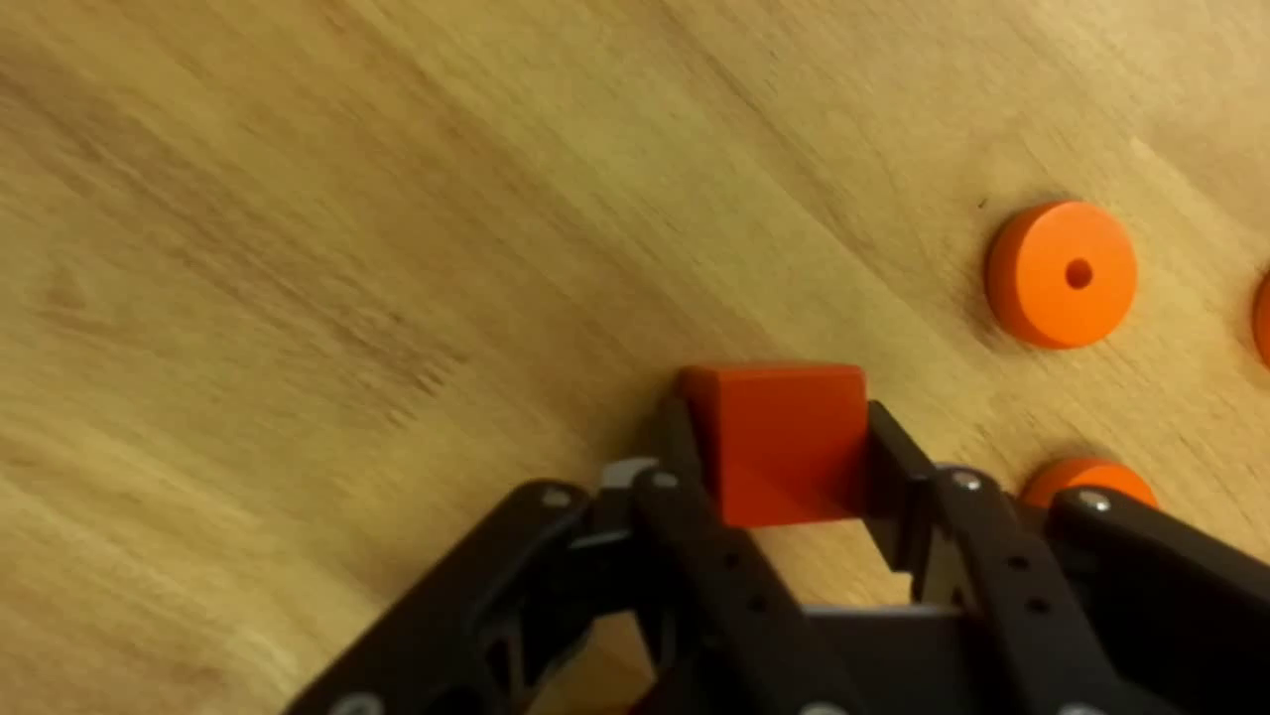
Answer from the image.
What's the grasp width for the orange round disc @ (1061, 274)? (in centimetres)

3.7

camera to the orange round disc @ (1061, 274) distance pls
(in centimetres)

17.9

